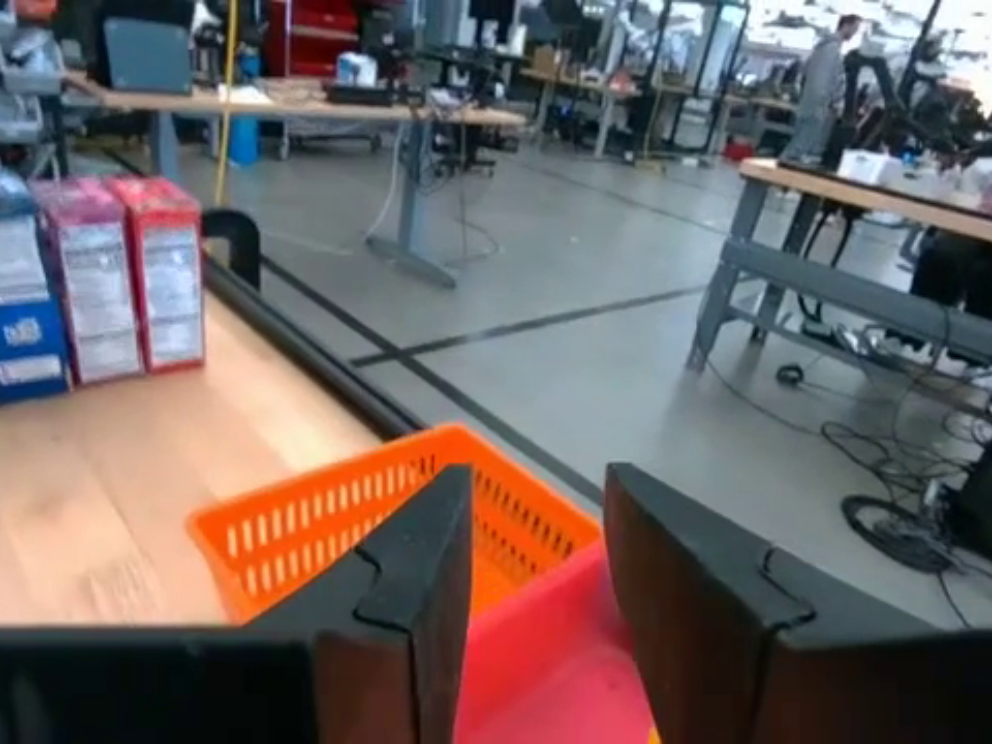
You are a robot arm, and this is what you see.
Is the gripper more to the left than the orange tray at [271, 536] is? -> no
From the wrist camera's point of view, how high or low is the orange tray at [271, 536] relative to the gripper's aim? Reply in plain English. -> The orange tray at [271, 536] is 11.6 cm down.
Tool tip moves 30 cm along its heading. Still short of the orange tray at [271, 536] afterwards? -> no
